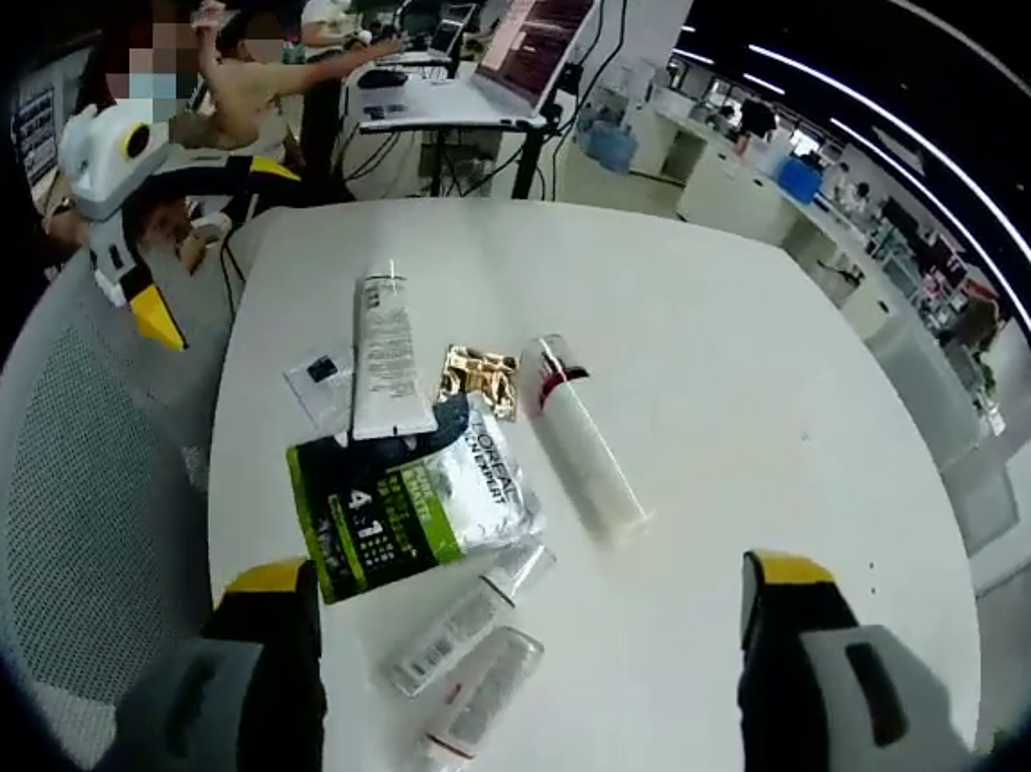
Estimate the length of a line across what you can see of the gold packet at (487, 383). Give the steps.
Actual size: about 6.2 cm
Edge pixels: (443, 374), (517, 390)
Apparent size = sqrt((517 - 443)^2 + (390 - 374)^2) = 76 px
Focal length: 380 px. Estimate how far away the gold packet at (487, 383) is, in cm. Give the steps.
Depth = focal length * actual size / apparent size = 380 * 6.2 / 76 = 31.0 cm
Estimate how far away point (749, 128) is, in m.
2.25
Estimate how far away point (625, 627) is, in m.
0.21
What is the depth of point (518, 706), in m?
0.17
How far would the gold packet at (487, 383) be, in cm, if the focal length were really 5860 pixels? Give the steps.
Depth = focal length * actual size / apparent size = 5860 * 6.2 / 76 = 478.1 cm
